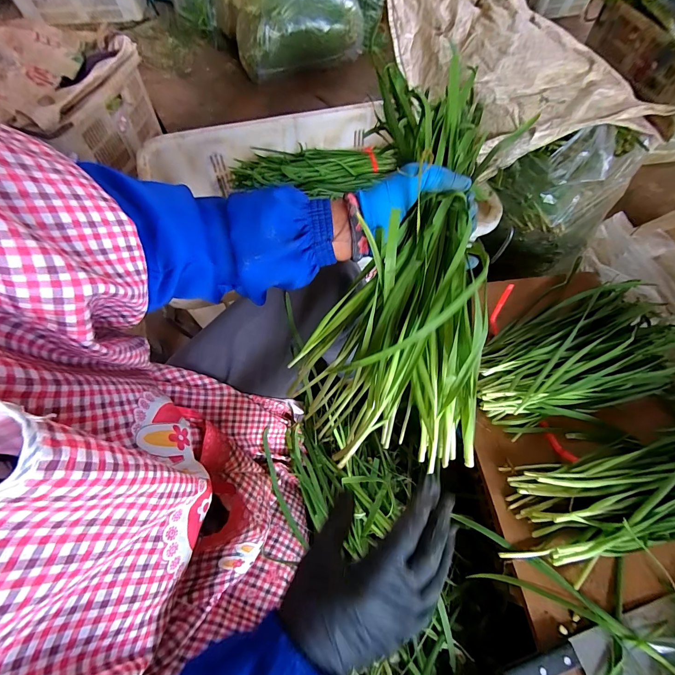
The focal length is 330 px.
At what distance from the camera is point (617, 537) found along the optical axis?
1.230 ft

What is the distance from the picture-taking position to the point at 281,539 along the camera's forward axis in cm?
41.5

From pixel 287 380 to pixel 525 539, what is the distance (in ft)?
1.266

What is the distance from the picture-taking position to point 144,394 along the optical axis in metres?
0.290

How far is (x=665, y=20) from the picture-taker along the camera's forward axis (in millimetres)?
1109

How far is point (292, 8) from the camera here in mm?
1411

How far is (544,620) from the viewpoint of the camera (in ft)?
1.253

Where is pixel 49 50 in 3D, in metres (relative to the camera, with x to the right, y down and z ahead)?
(-0.762, -0.759, 0.926)

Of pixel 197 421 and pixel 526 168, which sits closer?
pixel 197 421

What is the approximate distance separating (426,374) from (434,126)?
261 millimetres

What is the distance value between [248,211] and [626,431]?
0.611 meters

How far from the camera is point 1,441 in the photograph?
15.4 cm

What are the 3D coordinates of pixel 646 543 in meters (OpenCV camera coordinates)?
(0.381, 0.254, 0.382)

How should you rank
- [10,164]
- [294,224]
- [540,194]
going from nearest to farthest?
[10,164] → [294,224] → [540,194]

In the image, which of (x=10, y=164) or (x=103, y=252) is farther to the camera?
(x=103, y=252)

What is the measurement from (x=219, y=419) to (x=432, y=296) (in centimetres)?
29.6

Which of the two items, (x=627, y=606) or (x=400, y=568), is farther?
(x=627, y=606)

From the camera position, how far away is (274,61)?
1.488 m

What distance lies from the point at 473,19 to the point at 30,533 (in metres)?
0.999

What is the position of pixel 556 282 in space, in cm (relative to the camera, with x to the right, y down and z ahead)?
(43.0, -10.5, 63.1)

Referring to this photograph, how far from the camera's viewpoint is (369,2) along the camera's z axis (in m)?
1.599

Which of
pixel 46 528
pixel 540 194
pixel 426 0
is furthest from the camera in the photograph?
pixel 426 0

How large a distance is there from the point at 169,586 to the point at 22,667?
8.8cm
